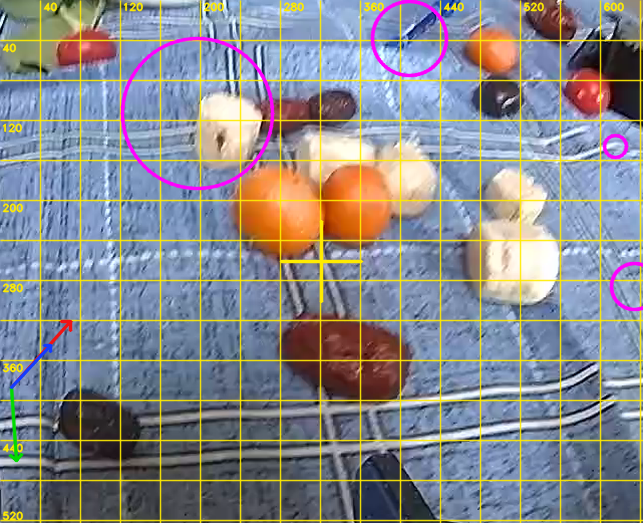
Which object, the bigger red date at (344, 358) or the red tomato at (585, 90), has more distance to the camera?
red tomato
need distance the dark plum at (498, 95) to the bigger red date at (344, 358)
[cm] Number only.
21.3
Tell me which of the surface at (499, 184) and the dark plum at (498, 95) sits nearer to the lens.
surface at (499, 184)
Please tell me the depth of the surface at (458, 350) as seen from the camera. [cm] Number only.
23.1
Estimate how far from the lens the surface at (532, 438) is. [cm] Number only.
20.9
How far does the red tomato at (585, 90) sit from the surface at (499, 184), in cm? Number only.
14.0
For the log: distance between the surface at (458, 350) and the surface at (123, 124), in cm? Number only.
19.3
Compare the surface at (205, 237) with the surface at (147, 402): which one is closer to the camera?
surface at (147, 402)
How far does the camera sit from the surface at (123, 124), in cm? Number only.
29.4
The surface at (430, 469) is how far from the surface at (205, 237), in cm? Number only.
12.7
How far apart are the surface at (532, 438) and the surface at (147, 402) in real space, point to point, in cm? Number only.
13.7
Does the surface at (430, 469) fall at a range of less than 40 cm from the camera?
Yep
